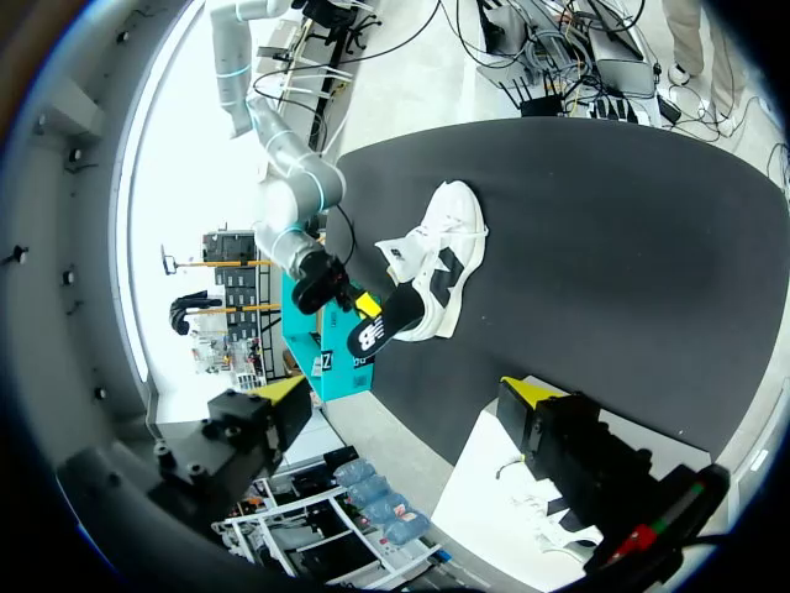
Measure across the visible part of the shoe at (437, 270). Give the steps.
Actual size: about 22.8 cm
Edge pixels: (426, 212), (451, 335)
Size in the image = sqrt((451 - 426)^2 + (335 - 212)^2) = 126 px
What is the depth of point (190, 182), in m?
2.082
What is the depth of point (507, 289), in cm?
38.7
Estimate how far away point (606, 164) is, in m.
0.239
